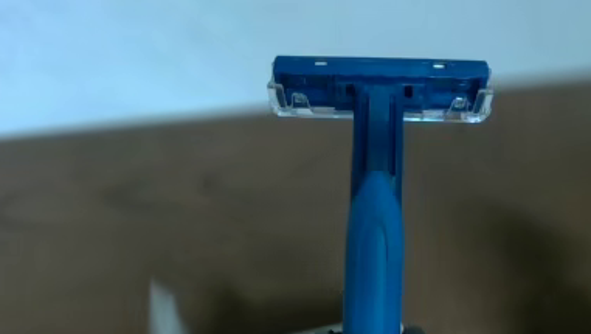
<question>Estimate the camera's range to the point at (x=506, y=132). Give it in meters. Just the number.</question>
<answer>0.631</answer>
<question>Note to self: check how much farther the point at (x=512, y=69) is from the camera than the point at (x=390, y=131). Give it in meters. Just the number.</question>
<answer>0.613</answer>
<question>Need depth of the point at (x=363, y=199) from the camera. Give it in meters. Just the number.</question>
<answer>0.091</answer>
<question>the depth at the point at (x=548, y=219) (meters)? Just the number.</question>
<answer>0.541</answer>
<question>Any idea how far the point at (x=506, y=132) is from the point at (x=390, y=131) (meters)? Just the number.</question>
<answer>0.592</answer>
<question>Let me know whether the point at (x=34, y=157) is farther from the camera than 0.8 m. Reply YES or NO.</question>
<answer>NO</answer>
